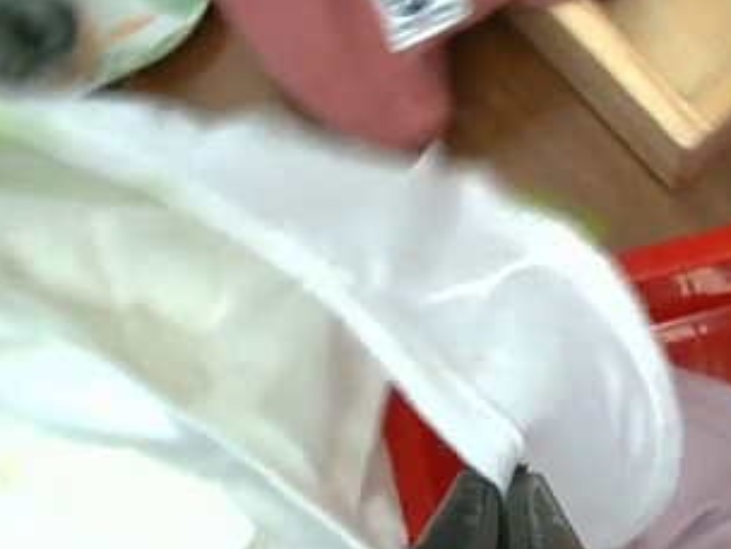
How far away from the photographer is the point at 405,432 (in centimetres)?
36.3

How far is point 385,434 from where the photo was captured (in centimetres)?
36.2

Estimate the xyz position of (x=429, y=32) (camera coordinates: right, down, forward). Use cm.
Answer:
(2.7, -9.8, 39.9)

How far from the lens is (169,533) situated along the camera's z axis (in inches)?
15.61

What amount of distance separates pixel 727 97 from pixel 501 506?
1.065ft

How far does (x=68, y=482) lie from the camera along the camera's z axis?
0.421 metres

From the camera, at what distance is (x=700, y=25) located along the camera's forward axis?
1.486ft

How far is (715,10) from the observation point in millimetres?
453

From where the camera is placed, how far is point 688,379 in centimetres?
39.6

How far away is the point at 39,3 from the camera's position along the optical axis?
45.1 centimetres

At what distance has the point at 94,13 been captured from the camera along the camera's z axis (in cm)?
52.3

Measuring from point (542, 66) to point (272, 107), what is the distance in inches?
5.34

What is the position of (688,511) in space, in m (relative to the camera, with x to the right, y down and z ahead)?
(0.133, 0.097, 0.370)

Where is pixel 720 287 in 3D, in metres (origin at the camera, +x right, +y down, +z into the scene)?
(0.153, 0.005, 0.394)
